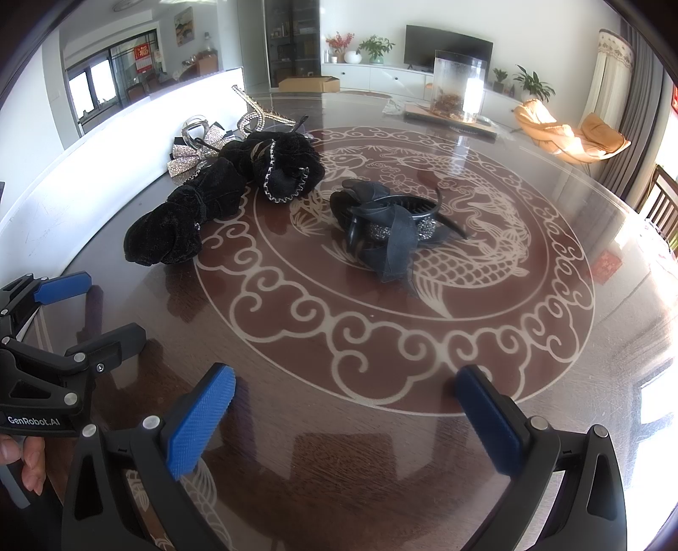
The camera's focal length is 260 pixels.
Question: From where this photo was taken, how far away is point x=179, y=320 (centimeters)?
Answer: That's 13.0 centimeters.

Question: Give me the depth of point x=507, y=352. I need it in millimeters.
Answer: I'd estimate 119 millimeters.

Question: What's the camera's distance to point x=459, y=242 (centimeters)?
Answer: Approximately 16.7 centimeters.

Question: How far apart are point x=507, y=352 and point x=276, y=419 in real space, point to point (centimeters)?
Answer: Looks like 12.2 centimeters.

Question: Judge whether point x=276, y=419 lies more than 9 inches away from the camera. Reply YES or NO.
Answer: NO.

